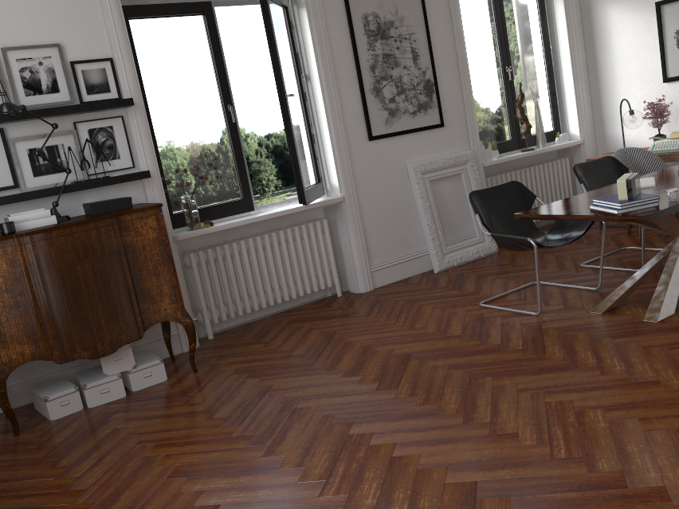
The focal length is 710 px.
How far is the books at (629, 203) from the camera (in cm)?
420.8
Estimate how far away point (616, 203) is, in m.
4.20
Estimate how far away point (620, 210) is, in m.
4.21
